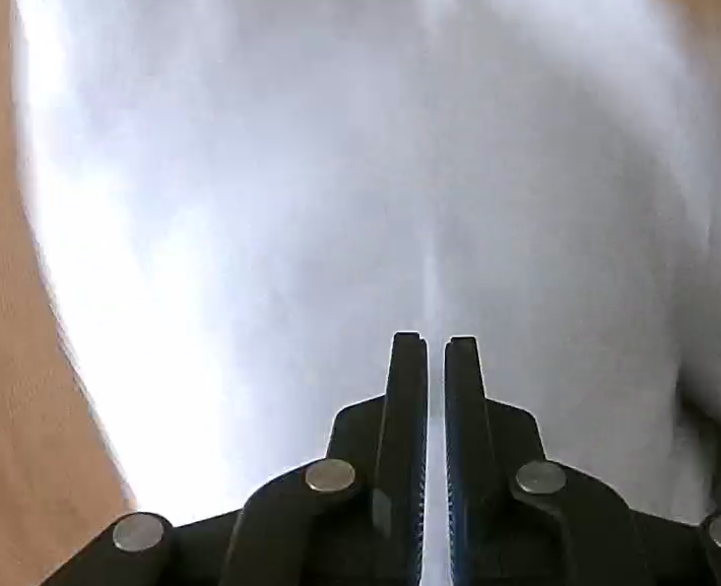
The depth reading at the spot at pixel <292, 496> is 0.079 meters.
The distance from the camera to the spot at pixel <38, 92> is 0.271 meters.
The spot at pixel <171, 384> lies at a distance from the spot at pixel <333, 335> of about 0.069 meters.
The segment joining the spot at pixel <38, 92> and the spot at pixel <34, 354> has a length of 0.127 meters.
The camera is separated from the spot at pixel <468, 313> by 0.244 meters.
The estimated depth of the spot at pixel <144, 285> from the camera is 0.253 meters.
